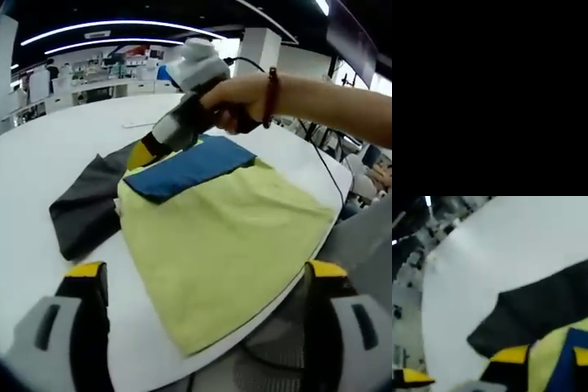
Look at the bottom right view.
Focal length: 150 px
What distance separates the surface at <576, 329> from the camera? approximately 0.146 meters
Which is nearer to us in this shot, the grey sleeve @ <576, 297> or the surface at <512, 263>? the grey sleeve @ <576, 297>
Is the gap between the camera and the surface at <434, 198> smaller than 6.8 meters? yes
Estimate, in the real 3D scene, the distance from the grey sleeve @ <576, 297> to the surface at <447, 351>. approximately 0.270 meters
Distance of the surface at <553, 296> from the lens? approximately 0.196 meters
